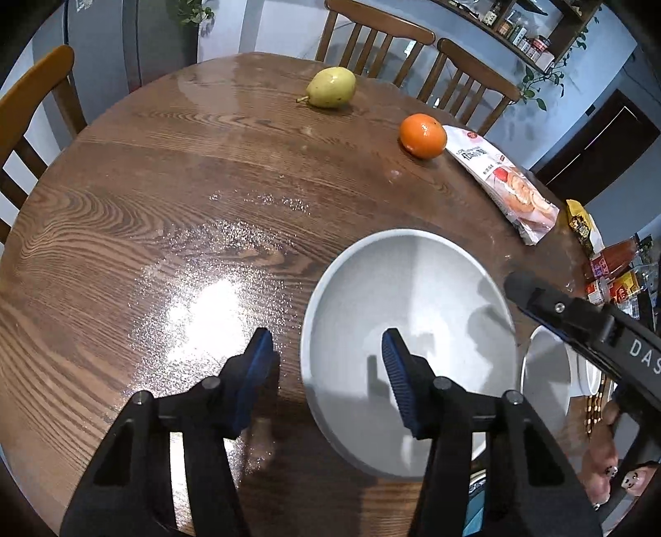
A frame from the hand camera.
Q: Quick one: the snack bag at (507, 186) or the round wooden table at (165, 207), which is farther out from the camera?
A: The snack bag
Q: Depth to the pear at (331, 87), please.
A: 23.7 cm
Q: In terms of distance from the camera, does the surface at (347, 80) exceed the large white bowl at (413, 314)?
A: Yes
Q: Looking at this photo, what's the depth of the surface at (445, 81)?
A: 80.0 cm
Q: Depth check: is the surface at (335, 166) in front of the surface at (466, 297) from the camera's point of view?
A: No
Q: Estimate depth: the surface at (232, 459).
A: 11.1 cm
